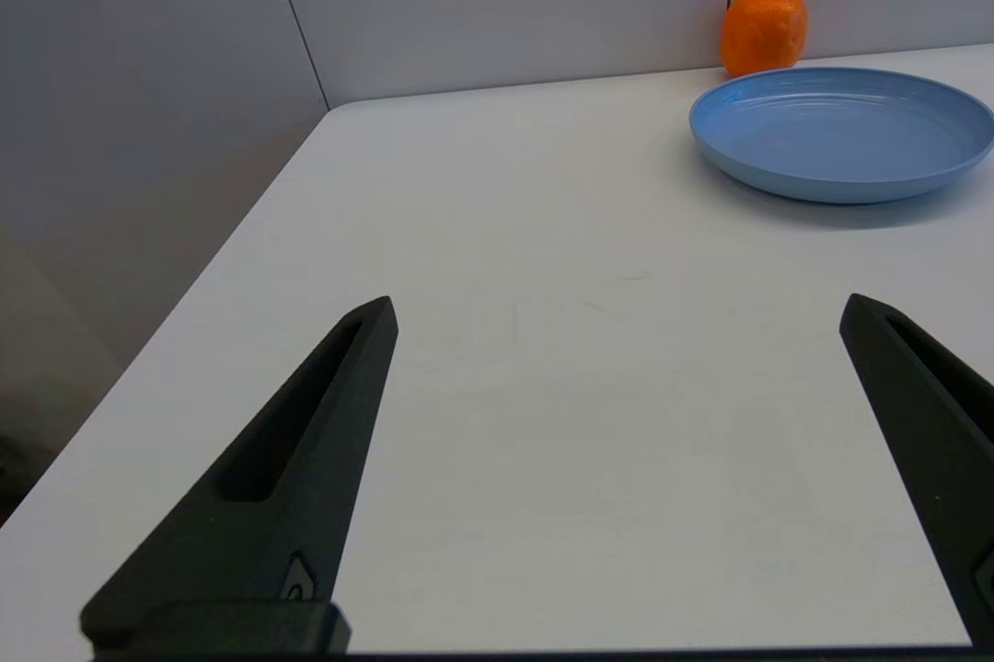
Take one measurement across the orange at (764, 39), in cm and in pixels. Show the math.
Actual size ≈ 7.3 cm
Edge pixels: (720, 39), (806, 39)
Size in pixels = 806 − 720 = 86 px
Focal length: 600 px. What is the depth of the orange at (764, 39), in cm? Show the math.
Distance = focal length × actual size / size in pixels = 600 × 7.3 / 86 = 50.9 cm
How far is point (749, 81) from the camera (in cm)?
47.6
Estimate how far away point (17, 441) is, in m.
0.950
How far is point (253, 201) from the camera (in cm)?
66.4
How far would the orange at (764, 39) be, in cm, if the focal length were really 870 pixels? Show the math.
Distance = focal length × actual size / size in pixels = 870 × 7.3 / 86 = 73.8 cm
